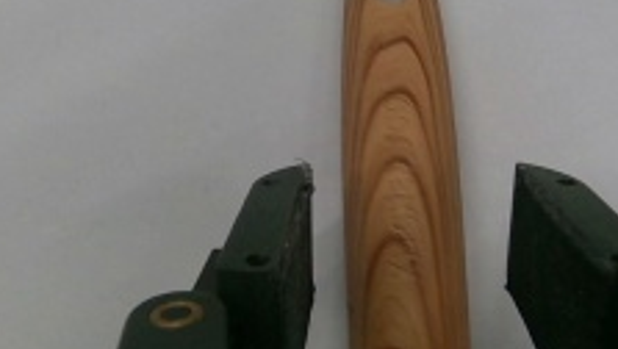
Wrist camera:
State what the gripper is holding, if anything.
Nothing; its jaws are open
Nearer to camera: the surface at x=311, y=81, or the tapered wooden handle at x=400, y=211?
Closer: the tapered wooden handle at x=400, y=211
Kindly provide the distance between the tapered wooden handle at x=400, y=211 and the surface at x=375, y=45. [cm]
Roughly 3.4 cm in a straight line.
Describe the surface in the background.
A plain, pale grey or white surface
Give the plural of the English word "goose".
Geese
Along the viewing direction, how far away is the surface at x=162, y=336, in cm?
Its depth is about 6.6 cm.
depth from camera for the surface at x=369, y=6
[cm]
I'd say 12.1 cm.
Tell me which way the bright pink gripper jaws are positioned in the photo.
The gripper jaws are dark green or blackish, not pink, and they are at the lower left and lower right.
